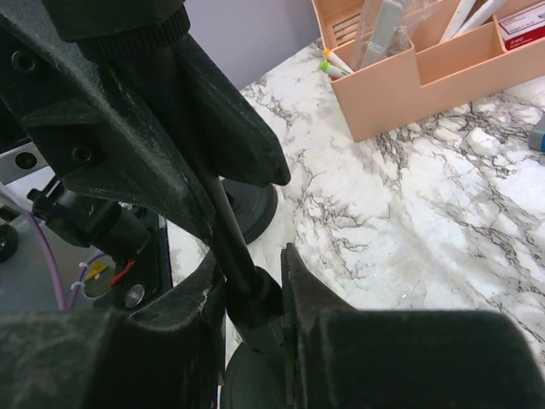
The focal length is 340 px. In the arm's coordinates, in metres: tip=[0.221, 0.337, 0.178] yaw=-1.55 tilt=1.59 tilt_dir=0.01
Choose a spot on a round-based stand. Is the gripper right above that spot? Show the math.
Round-based stand: at (254, 204)
Where the gripper would land: (358, 357)
Offset right in the image ≈ -0.088 m
Offset up in the image ≈ 0.180 m
Image right, in the arm's axes = (cos(yaw), sin(yaw)) = (cos(-1.55), sin(-1.55)) = (0.021, -1.000)
Image up, in the arm's axes = (-sin(yaw), cos(yaw)) = (1.000, 0.021)
Move = offset right * image right + offset up * image up = -0.088 * (0.021, -1.000) + 0.180 * (1.000, 0.021) = (0.178, 0.092) m
Target = tip + move = (0.221, 0.337) + (0.178, 0.092) = (0.399, 0.429) m
Length of the move = sqrt(0.178^2 + 0.092^2) = 0.200 m
Lined up (within 0.02 m)? 0.200 >= 0.02, so no
